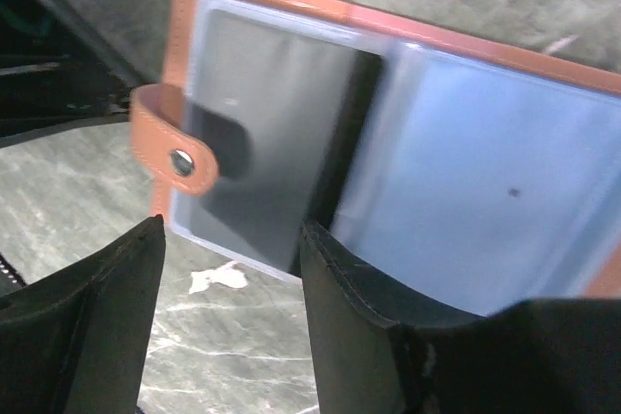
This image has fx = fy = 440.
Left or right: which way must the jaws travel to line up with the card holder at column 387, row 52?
Right

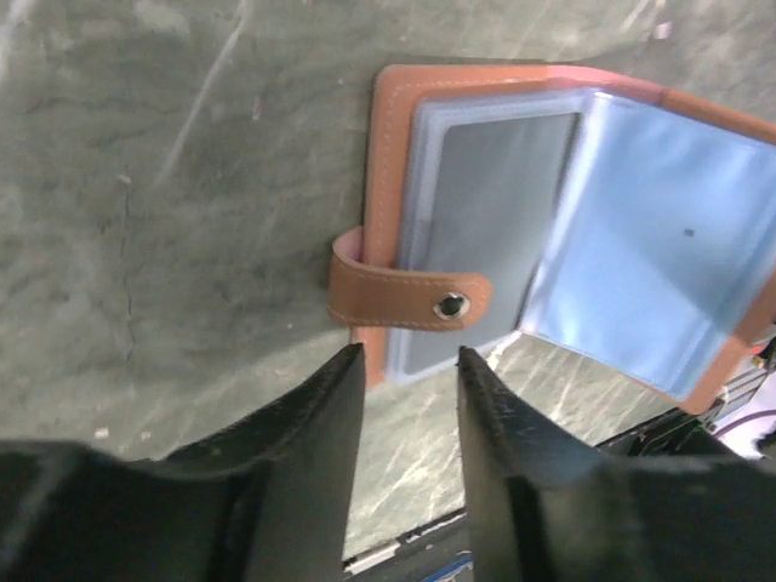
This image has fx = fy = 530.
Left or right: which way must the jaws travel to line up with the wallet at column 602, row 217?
Right

